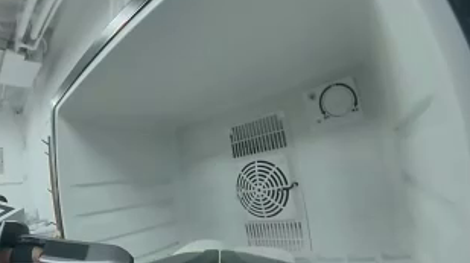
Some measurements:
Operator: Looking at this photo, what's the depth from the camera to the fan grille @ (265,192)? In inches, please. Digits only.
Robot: 11.8
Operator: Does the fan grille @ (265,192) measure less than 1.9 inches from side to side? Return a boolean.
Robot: false
